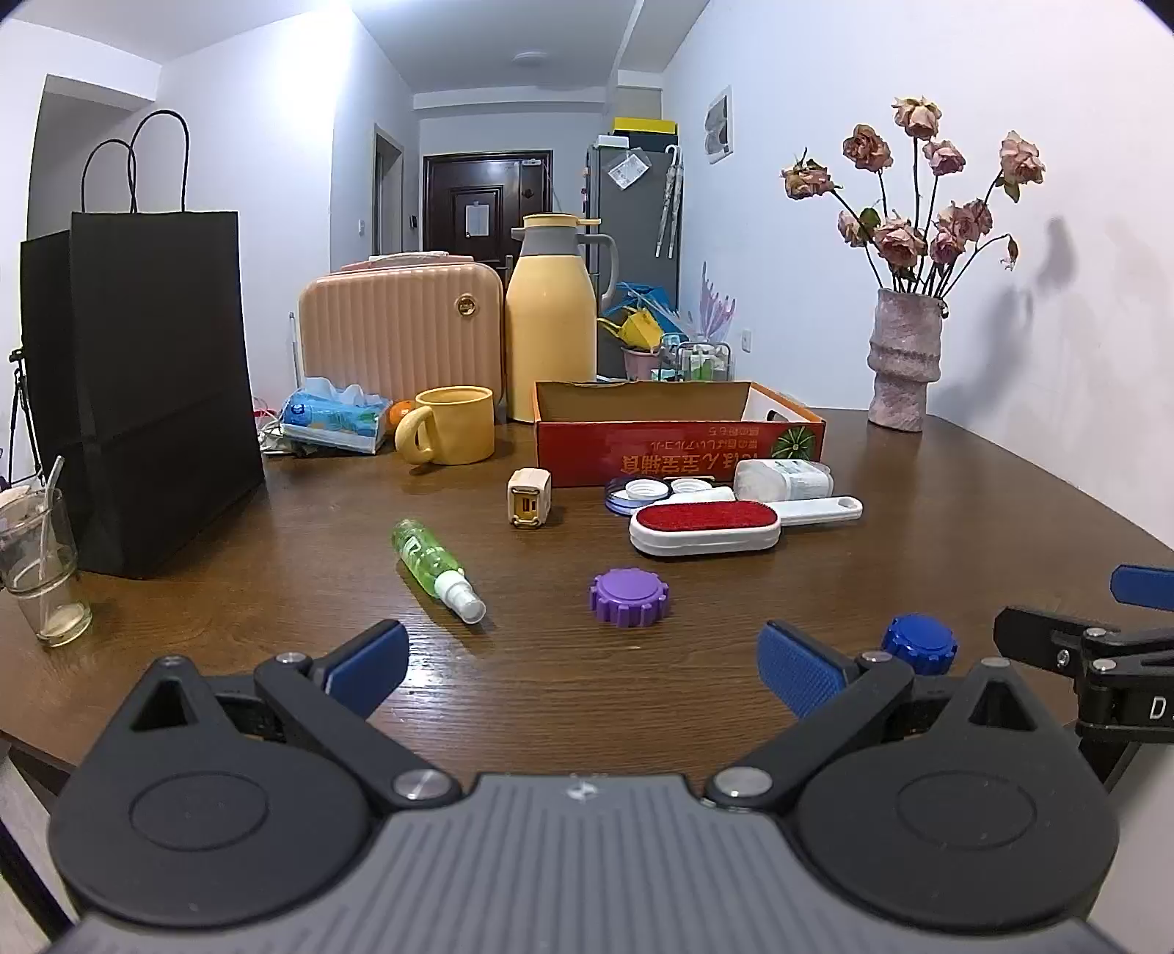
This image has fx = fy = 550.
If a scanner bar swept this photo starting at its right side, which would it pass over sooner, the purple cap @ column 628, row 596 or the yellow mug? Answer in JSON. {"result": "the purple cap"}
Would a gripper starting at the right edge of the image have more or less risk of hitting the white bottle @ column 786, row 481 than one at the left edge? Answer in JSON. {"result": "more"}
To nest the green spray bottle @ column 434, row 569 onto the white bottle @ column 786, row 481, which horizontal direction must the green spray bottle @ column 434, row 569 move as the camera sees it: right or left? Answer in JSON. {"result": "right"}
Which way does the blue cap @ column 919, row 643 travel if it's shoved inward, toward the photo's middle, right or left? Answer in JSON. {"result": "left"}
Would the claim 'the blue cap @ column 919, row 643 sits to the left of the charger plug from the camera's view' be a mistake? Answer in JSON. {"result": "yes"}
